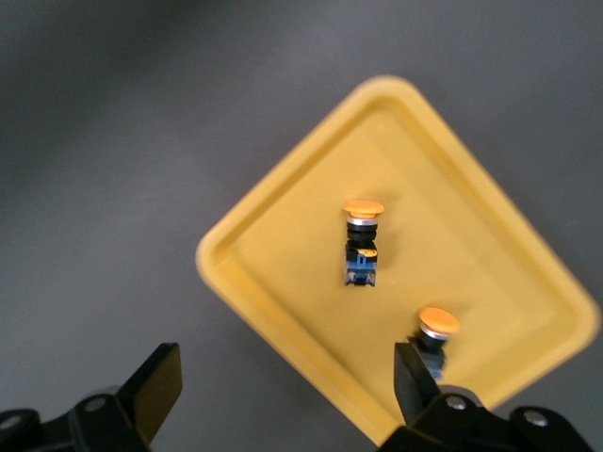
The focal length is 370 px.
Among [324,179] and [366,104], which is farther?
[324,179]

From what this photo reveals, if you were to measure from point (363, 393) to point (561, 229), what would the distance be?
270 mm

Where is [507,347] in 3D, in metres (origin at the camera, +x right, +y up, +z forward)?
(0.222, -0.131, 0.395)

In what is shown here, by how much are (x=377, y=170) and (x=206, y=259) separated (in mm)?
190

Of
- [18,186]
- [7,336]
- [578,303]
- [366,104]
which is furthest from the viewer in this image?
[7,336]

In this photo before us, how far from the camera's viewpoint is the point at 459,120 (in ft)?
1.127

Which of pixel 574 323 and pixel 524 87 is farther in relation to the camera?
pixel 574 323

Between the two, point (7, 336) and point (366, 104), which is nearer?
point (366, 104)

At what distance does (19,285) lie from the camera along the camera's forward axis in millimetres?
418

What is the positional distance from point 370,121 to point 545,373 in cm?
33.8

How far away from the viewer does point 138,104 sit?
36.0 centimetres

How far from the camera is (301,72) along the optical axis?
0.343 m

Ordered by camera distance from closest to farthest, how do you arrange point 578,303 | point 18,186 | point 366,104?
1. point 366,104
2. point 578,303
3. point 18,186

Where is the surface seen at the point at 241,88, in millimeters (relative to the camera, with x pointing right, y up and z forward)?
(-60, 134, 350)

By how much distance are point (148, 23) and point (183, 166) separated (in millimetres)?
136

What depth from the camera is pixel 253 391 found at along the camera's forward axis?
0.432 metres

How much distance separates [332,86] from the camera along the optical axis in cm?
34.4

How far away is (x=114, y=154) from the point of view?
1.227 feet

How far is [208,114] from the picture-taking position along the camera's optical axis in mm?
358

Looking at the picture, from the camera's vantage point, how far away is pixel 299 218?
37.5cm

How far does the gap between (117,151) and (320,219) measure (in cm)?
22.1

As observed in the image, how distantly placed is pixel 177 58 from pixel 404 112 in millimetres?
221

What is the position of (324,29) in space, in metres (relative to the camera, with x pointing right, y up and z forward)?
(0.019, 0.182, 0.333)
